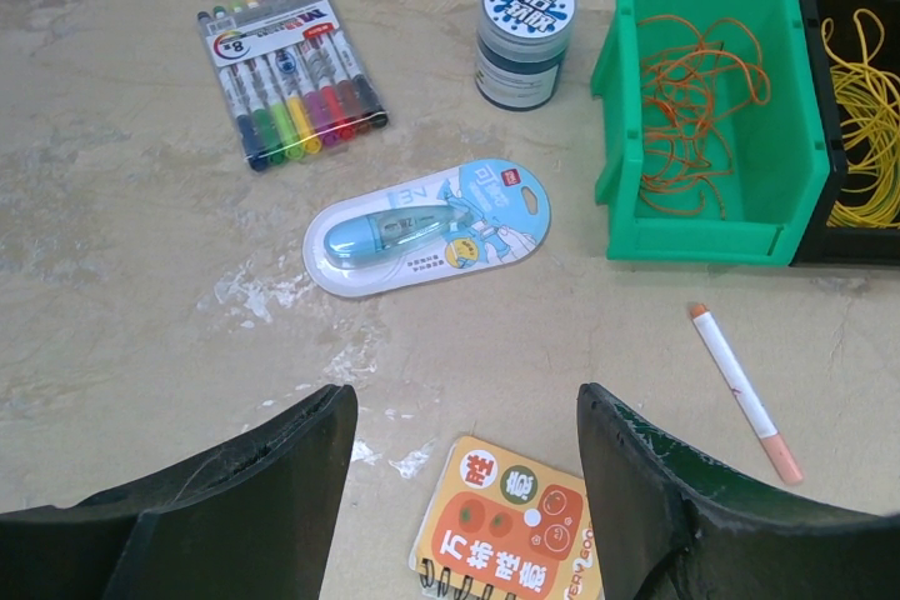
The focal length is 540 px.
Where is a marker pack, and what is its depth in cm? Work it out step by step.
Pixel: (295, 84)
Opposite edges: (224, 96), (353, 48)
Size in pixels = sqrt((353 - 224)**2 + (96 - 48)**2) = 138 px
Actual size ~ 9.8 cm
Depth = focal length * actual size / size in pixels = 540 * 9.8 / 138 = 38.3 cm
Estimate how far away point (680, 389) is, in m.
0.35
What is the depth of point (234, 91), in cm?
37.7
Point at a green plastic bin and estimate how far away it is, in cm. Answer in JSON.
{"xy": [774, 131], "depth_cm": 34.9}
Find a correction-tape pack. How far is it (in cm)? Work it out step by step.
Pixel: (453, 224)
Opposite edges: (304, 259), (546, 198)
Size in pixels = sqrt((546 - 304)**2 + (259 - 198)**2) = 250 px
Actual size ~ 16.9 cm
Depth = focal length * actual size / size in pixels = 540 * 16.9 / 250 = 36.5 cm
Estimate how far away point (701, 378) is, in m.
0.35
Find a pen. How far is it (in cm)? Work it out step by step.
Pixel: (774, 444)
Opposite edges: (695, 305), (795, 483)
Size in pixels = sqrt((795 - 695)**2 + (483 - 305)**2) = 204 px
Actual size ~ 12.5 cm
Depth = focal length * actual size / size in pixels = 540 * 12.5 / 204 = 33.1 cm
